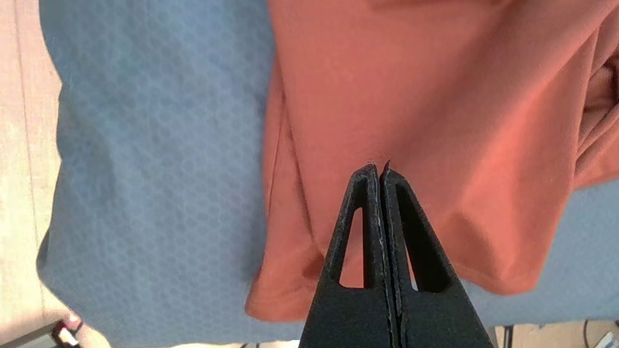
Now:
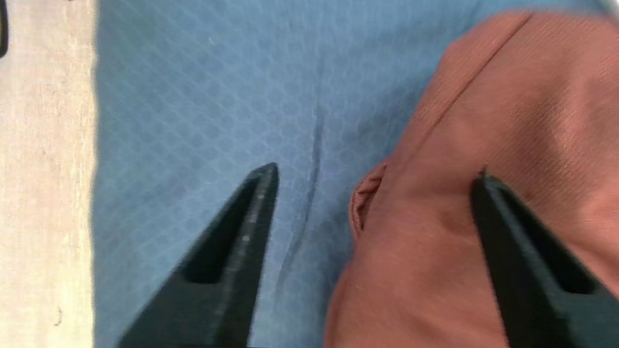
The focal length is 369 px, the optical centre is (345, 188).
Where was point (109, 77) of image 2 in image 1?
out of view
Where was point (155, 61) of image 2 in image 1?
out of view
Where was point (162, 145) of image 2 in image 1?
out of view
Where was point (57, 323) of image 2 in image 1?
out of view
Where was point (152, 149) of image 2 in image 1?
out of view
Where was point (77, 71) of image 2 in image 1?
out of view
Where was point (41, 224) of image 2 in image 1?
out of view
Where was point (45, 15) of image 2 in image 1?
out of view
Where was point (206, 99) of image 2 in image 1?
out of view
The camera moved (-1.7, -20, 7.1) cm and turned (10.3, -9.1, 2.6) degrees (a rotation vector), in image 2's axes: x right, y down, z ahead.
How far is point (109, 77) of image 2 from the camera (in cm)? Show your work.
Match in image 1: out of view, so can't triangulate
Depth by eye: about 19.7 cm
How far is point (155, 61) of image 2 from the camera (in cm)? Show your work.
Match in image 1: out of view, so can't triangulate
Depth by eye: about 19.2 cm
